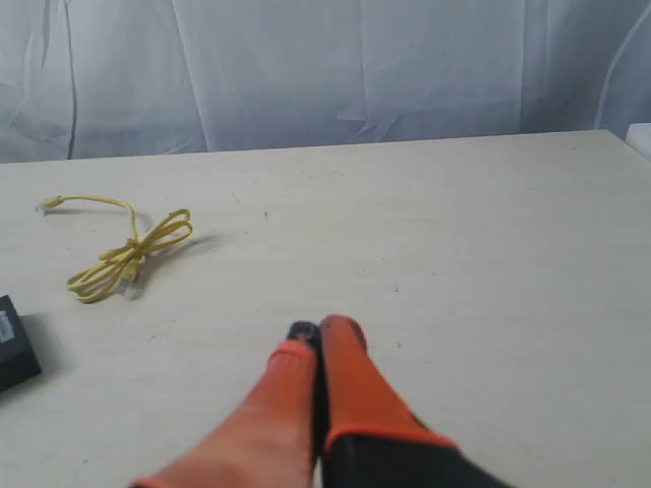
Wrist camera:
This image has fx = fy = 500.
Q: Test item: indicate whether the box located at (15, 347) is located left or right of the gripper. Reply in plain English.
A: Hmm, left.
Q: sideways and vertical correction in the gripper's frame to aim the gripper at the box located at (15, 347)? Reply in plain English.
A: Go 22 cm left and 13 cm down.
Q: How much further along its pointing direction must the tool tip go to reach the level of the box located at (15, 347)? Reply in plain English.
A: 21 cm ahead.
